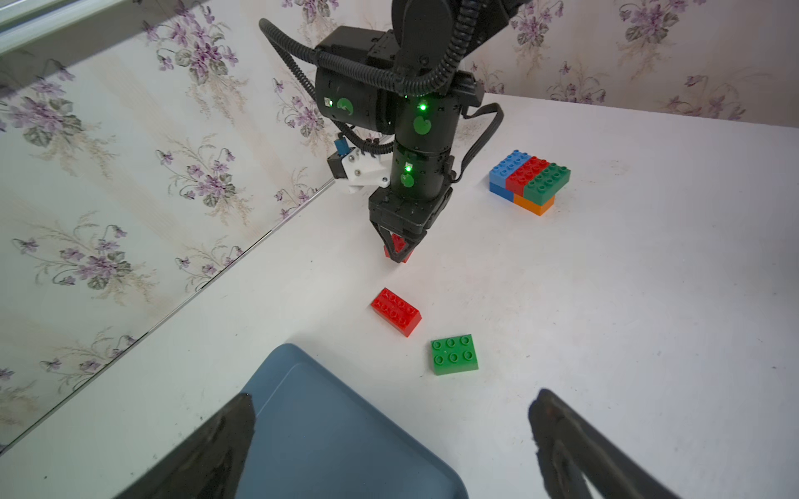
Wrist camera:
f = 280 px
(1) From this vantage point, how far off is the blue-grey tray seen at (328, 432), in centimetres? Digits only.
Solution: 31.8
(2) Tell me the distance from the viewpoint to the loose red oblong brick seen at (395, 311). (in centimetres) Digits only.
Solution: 36.5
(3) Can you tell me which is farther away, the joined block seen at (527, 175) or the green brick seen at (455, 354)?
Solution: joined block
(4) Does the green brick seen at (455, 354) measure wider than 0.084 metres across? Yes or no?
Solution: no
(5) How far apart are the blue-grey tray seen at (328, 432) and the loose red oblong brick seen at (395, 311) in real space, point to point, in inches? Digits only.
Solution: 5.8
